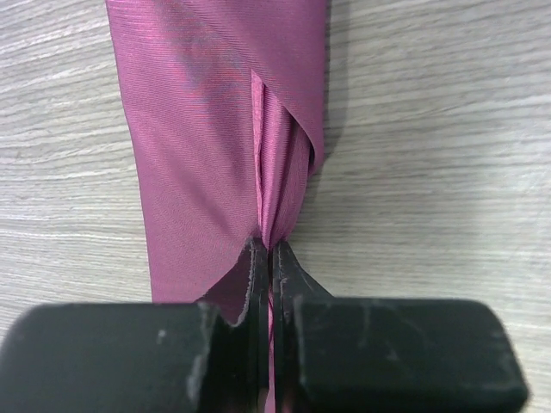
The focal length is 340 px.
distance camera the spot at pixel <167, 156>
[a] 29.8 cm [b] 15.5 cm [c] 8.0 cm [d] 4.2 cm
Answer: b
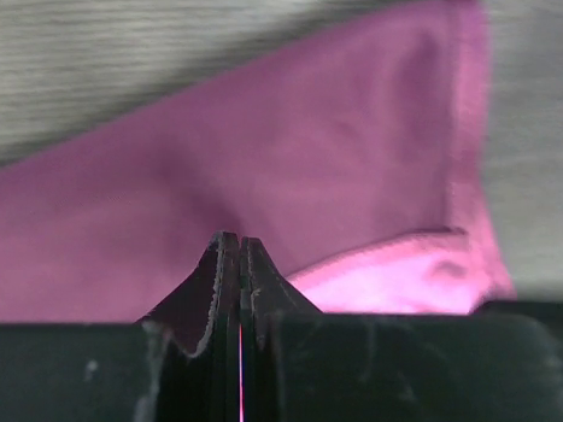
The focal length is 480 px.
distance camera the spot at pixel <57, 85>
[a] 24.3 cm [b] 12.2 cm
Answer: b
